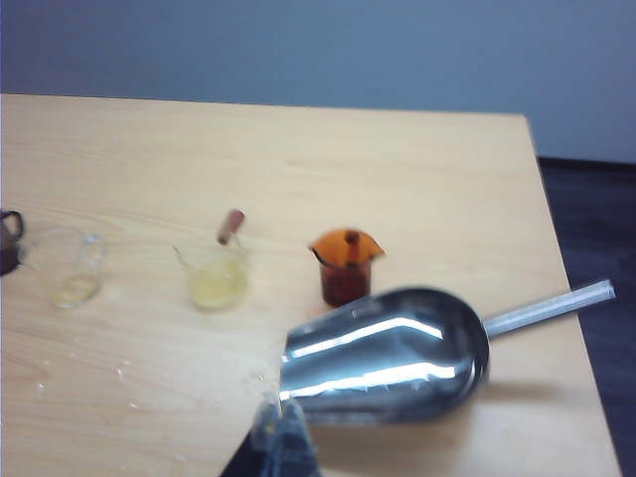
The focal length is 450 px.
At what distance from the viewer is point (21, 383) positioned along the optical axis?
0.394 meters

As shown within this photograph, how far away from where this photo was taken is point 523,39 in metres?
1.591

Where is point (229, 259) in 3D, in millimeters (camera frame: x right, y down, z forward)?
(-106, 26, 506)

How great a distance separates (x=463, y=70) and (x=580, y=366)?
1.532 metres

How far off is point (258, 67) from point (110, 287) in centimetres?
152.3

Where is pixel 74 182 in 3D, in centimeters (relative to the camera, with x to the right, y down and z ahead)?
(-35.5, -7.8, 64.6)

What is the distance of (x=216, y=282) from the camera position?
475mm

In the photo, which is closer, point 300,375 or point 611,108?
point 300,375

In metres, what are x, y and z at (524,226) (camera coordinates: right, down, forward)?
(0.234, -0.013, 0.529)

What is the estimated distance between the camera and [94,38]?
1884mm

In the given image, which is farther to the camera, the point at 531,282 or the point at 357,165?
the point at 357,165

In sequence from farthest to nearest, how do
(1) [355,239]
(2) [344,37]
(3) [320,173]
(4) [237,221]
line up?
(2) [344,37]
(3) [320,173]
(4) [237,221]
(1) [355,239]

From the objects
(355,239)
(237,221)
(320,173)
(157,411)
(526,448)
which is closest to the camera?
(526,448)

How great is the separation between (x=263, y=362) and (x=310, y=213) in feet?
0.724

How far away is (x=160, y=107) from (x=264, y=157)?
28.4cm

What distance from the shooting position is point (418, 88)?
1764mm

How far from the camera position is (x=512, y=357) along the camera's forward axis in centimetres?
39.3

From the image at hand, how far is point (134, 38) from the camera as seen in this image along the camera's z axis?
185.2cm

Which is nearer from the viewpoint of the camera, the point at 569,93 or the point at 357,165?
the point at 357,165

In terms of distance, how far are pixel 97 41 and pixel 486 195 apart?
6.252 feet

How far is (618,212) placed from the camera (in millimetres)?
1729

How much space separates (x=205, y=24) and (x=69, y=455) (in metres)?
1.739

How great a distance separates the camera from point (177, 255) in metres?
0.515
